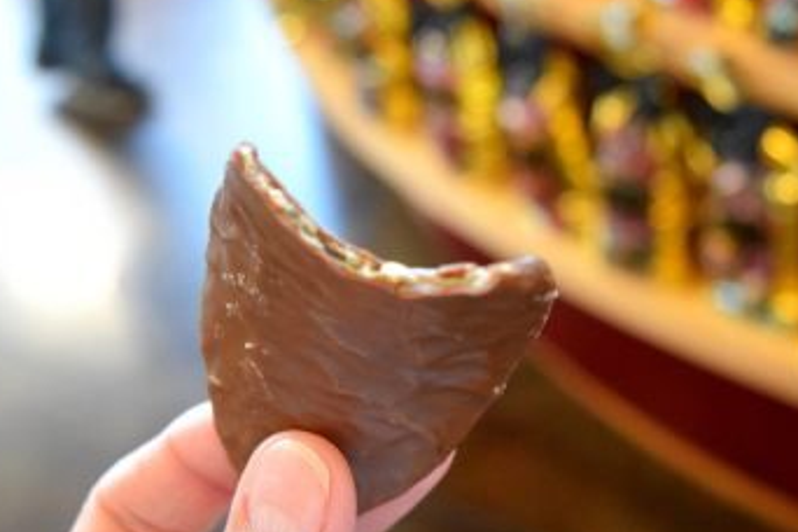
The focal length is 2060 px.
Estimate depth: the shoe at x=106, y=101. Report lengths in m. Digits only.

4.96

